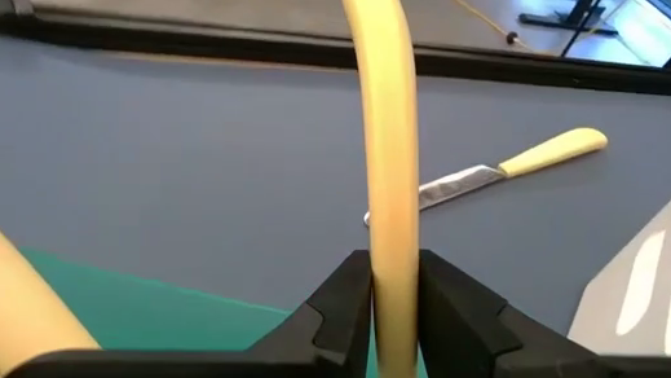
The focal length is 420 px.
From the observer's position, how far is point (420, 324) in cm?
9.3

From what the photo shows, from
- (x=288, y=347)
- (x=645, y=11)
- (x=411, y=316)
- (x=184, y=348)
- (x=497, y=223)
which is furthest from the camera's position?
(x=645, y=11)

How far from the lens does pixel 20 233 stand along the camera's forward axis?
7.36 inches

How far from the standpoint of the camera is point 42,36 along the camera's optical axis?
266 millimetres

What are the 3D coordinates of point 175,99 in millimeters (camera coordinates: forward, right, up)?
(262, -99, 55)

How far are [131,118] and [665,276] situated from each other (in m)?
0.263

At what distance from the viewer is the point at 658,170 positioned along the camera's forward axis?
0.314 meters

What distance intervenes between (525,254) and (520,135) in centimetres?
11.3

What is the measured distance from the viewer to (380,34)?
8.1cm

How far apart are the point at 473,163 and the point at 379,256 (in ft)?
0.677

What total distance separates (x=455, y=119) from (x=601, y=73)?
0.593ft

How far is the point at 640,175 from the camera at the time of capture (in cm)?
30.5

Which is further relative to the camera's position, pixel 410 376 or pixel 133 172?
pixel 133 172

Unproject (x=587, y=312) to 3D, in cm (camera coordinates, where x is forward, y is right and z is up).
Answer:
(19.5, 12.1, -5.9)

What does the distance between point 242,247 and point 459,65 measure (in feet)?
0.784

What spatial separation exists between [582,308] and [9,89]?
1.086 ft

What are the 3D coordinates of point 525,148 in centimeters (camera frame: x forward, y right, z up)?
(30.0, 13.9, 3.0)

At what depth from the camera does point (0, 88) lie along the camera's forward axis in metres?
0.239

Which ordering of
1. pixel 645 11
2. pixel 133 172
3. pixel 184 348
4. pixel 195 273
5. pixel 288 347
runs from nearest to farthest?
pixel 288 347, pixel 184 348, pixel 195 273, pixel 133 172, pixel 645 11

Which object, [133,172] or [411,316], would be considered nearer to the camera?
[411,316]

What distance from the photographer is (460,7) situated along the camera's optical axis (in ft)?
8.284

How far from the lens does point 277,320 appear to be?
180mm
